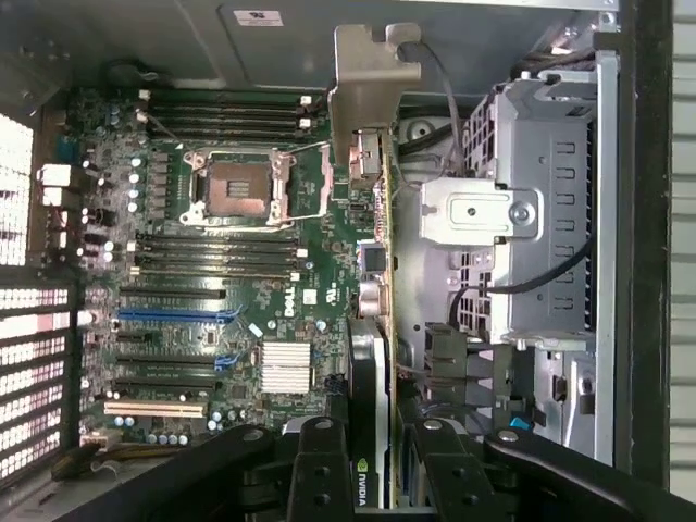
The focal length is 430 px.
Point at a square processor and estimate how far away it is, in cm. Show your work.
Location: (237, 185)
Endpoints: (208, 189), (271, 189)
Apparent size = 271 − 208 = 63 px
Physical size ≈ 5.7 cm
Distance from the camera = focal length × physical size ÷ apparent size = 430 × 5.7 ÷ 63 = 38.9 cm
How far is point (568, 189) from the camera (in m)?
0.31
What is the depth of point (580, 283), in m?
0.31
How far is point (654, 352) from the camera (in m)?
0.24
